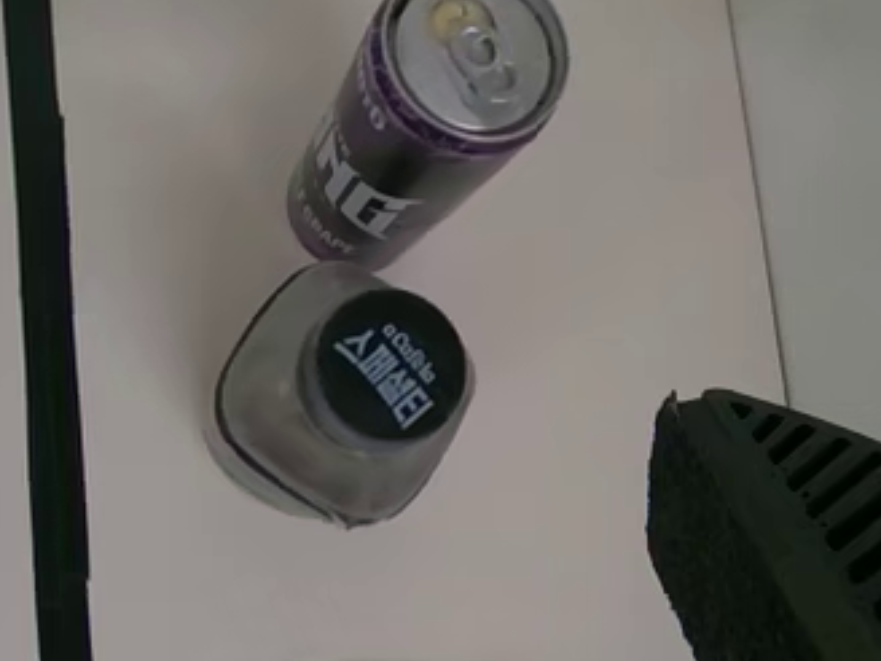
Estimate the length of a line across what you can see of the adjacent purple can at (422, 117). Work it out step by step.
Actual size ~ 5.2 cm
Edge pixels: (347, 79), (508, 161)
Size in the image = sqrt((508 - 347)**2 + (161 - 79)**2) = 181 px
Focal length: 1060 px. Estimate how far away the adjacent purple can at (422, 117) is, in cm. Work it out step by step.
Distance from the camera = focal length * actual size / size in the image = 1060 * 5.2 / 181 = 30.5 cm
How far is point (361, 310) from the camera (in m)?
0.257
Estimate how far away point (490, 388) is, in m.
0.434
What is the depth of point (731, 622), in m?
0.093
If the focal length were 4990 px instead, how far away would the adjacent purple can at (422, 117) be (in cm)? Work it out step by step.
Distance from the camera = focal length * actual size / size in the image = 4990 * 5.2 / 181 = 143.4 cm
